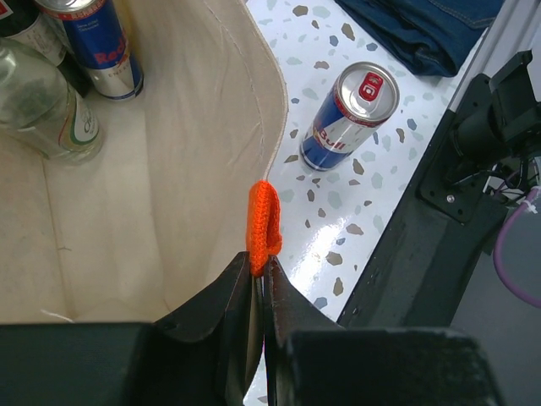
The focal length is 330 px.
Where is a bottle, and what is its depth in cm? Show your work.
Position in the image: (44, 113)
Edge pixels: (7, 131), (65, 81)
Apparent span = √((65 − 7)² + (131 − 81)²) = 77 px
True span ≈ 5.7 cm
Distance = focal length × true span / apparent span = 330 × 5.7 / 77 = 24.4 cm
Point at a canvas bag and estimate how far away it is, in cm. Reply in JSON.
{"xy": [115, 237], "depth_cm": 33.0}
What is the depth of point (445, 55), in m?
0.400
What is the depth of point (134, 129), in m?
0.354
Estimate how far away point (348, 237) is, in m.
0.370
